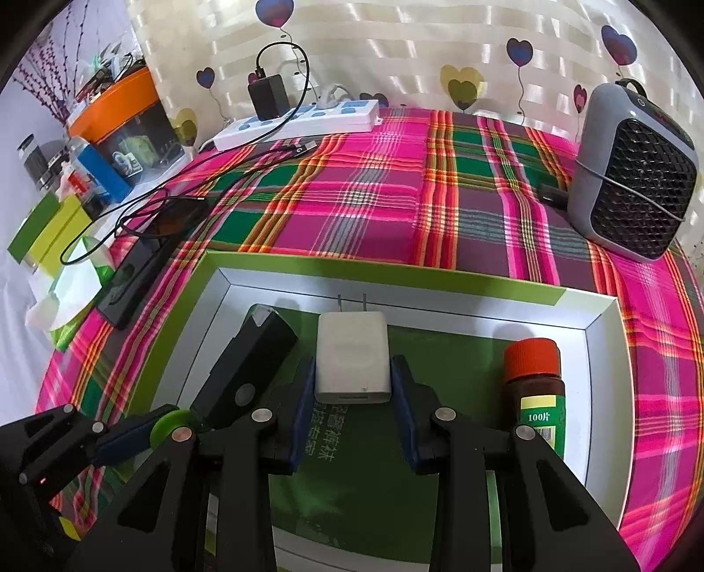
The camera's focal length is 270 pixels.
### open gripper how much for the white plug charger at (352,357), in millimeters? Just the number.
32

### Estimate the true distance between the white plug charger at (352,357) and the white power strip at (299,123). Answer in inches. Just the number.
12.6

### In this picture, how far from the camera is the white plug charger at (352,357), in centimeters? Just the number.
11.4

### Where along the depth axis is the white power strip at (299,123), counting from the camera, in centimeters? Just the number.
30.0

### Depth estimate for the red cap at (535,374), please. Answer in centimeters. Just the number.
8.7

